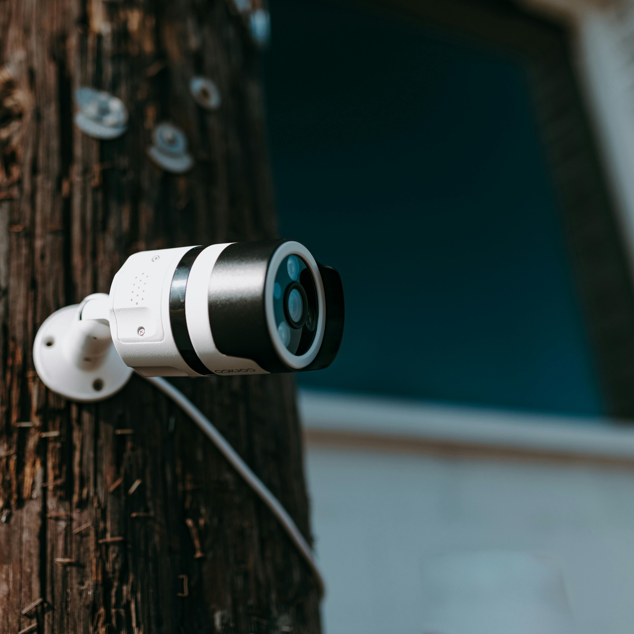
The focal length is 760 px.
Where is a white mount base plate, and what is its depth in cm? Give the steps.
Location: (71, 372)
Edges: (38, 330), (113, 394)
Size in the image = √((113 - 38)² + (394 - 330)²) = 99 px
Actual size ≈ 5.7 cm
Distance = focal length · actual size / size in the image = 760 · 5.7 / 99 = 43.8 cm
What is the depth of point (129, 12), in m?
0.525
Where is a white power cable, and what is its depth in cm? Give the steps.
Location: (242, 472)
Edges: (141, 375), (324, 592)
Size in the image = √((324 - 141)² + (592 - 375)²) = 284 px
Actual size ≈ 17.0 cm
Distance = focal length · actual size / size in the image = 760 · 17.0 / 284 = 45.5 cm
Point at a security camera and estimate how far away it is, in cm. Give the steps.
Location: (196, 319)
Edges: (34, 348), (342, 294)
Size in the image = √((342 - 34)² + (348 - 294)²) = 313 px
Actual size ≈ 15.0 cm
Distance = focal length · actual size / size in the image = 760 · 15.0 / 313 = 36.4 cm
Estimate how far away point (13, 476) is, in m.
0.412
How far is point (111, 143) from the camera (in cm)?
49.0
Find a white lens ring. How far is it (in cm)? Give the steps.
Location: (271, 313)
Edges: (291, 240), (298, 369)
Size in the image = √((298 - 291)² + (369 - 240)²) = 129 px
Actual size ≈ 6.0 cm
Distance = focal length · actual size / size in the image = 760 · 6.0 / 129 = 35.3 cm
